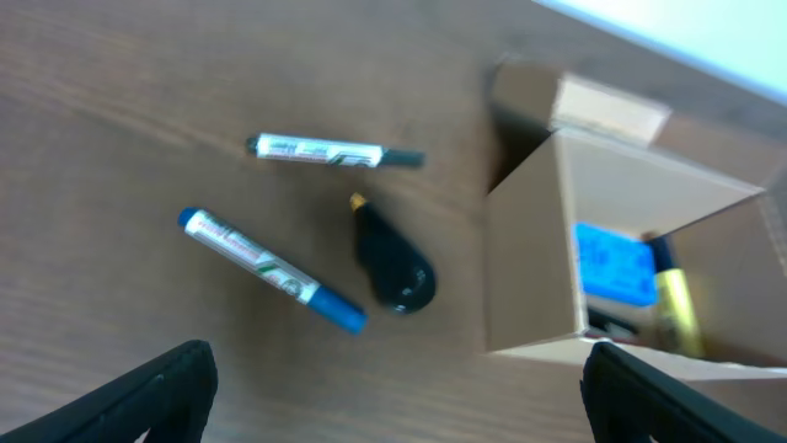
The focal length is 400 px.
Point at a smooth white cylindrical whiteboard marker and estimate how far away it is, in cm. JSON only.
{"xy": [205, 228], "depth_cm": 25.6}
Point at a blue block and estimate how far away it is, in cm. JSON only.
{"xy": [616, 257], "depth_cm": 33.5}
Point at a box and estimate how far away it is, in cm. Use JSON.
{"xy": [635, 170], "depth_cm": 30.1}
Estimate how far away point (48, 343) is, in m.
0.22
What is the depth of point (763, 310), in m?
0.29
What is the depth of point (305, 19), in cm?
37.4
